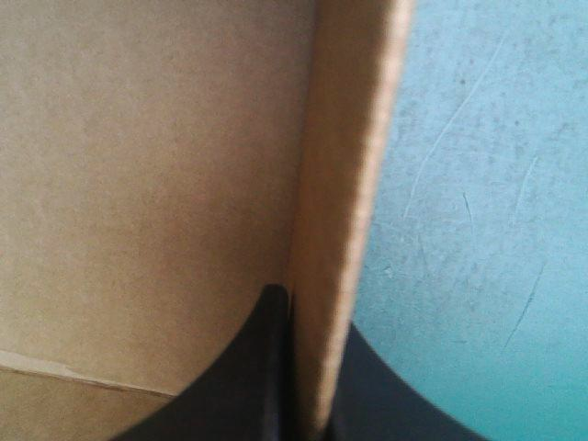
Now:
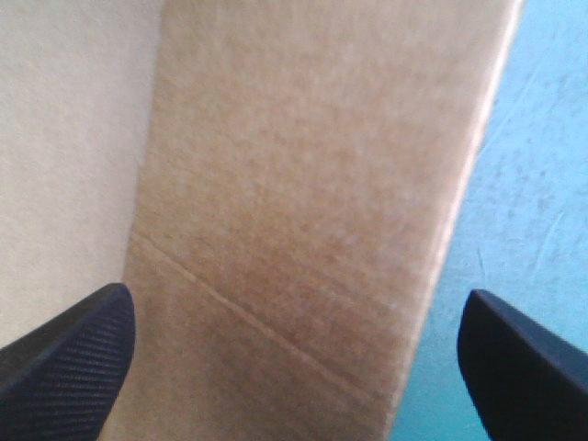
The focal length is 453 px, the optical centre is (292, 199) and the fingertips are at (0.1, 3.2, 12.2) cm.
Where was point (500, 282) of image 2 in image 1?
[485, 223]
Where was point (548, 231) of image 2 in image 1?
[525, 174]
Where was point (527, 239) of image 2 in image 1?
[507, 182]
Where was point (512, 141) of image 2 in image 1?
[488, 95]
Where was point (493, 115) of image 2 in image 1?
[471, 72]
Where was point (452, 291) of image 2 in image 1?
[442, 233]
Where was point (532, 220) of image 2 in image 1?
[511, 165]
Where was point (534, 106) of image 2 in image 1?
[505, 63]
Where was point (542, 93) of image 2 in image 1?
[512, 52]
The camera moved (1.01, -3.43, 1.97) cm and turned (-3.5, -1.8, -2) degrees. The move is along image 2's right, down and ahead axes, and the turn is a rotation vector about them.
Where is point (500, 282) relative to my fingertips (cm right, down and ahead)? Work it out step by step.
In image 1: (485, 223)
Lens distortion: small
Without the rotation = (485, 223) rotated by (3.5, 1.8, 2) degrees = (501, 203)
Shift in y = 203 - 282 = -79 px
Pixels from centre = 203 - 199 = 4 px
Depth = (focal length * move down - pixels from centre * move ahead) / shift = (453 * (-3.43) - 4 * 1.97) / (-79) = (-1553.79 - 7.88) / (-79) = -1561.67 / (-79) = 19.8 cm
Right of the camera = (x - centre x) * depth / focal length = (500 - 292) * 19.8 / 453 = 9.1 cm
Down from the camera = (y - centre y) * depth / focal length = (282 - 199) * 19.8 / 453 = 3.6 cm
Offset = (right, down, depth) - fingertips = (9.1, 3.6, 19.8) - (0.1, 3.2, 12.2) = (9.0, 0.4, 7.6) cm
If I closed now, would that point be between the fingertips? no
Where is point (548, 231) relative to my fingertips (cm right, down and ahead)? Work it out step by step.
In image 1: (525, 174)
Lens distortion: small
Without the rotation = (525, 174) rotated by (3.5, 1.8, 2) degrees = (546, 154)
Shift in y = 154 - 231 = -77 px
Pixels from centre = 154 - 199 = -45 px
Depth = (focal length * move down - pixels from centre * move ahead) / shift = (453 * (-3.43) - (-45) * 1.97) / (-77) = (-1553.79 - (-88.65)) / (-77) = -1465.14 / (-77) = 19.0 cm
Right of the camera = (x - centre x) * depth / focal length = (548 - 292) * 19.0 / 453 = 10.7 cm
Down from the camera = (y - centre y) * depth / focal length = (231 - 199) * 19.0 / 453 = 1.3 cm
Offset = (right, down, depth) - fingertips = (10.7, 1.3, 19.0) - (0.1, 3.2, 12.2) = (10.6, -1.9, 6.8) cm
If I closed now, would that point be between the fingertips? no
